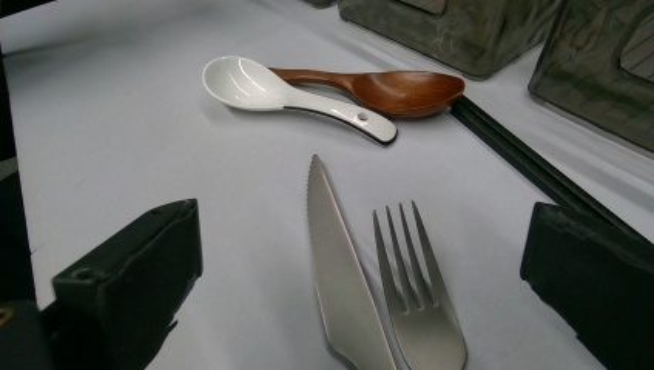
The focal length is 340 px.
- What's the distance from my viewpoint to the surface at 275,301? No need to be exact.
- 138 millimeters.
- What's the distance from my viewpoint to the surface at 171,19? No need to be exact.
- 347 millimeters.
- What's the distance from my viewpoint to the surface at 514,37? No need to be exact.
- 199 millimeters.
